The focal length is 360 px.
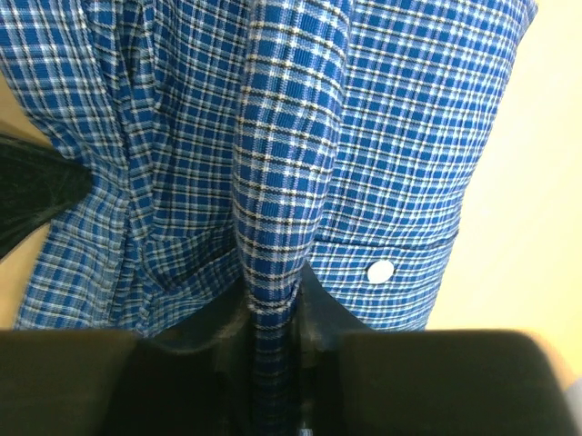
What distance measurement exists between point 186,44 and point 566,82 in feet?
0.880

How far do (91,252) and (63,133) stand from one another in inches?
2.13

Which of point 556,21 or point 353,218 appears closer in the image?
point 353,218

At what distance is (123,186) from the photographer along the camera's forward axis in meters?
0.146

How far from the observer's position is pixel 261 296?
0.102 m

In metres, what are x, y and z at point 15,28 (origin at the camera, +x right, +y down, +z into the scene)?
(-0.086, -0.055, 0.114)

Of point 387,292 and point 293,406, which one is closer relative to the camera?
point 293,406

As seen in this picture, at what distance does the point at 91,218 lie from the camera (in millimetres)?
155

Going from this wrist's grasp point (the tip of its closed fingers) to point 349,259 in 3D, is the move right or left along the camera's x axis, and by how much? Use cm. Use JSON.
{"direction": "right", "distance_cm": 2.9}

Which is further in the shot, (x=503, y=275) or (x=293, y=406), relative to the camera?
(x=503, y=275)

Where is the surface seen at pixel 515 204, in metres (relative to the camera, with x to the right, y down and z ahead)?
(0.174, -0.004, 0.294)

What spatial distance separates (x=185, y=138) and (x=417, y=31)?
0.096m

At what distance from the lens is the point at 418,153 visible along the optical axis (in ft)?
0.505

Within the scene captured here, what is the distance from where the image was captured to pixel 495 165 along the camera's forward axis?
0.265 metres

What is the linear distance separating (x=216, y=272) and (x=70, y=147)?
2.94 inches

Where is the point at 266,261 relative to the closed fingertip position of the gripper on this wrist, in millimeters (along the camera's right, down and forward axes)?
(-3, -6, -48)

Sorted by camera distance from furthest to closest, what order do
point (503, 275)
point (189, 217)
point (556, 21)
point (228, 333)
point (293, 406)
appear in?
point (503, 275)
point (556, 21)
point (189, 217)
point (293, 406)
point (228, 333)

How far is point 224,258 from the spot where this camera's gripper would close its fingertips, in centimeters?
2.9

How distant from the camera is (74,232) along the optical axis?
159 mm

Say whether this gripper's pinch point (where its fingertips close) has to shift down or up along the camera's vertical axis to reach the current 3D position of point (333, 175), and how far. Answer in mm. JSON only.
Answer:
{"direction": "up", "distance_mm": 34}

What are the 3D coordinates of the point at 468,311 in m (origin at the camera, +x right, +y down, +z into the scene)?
(0.149, 0.087, 0.318)

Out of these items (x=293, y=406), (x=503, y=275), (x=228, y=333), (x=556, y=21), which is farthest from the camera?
(x=503, y=275)

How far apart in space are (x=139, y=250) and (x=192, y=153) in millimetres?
49

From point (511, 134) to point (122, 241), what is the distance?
0.256 m

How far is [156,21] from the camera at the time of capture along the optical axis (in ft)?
0.429

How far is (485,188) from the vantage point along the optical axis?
0.269 meters

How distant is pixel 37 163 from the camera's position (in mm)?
123
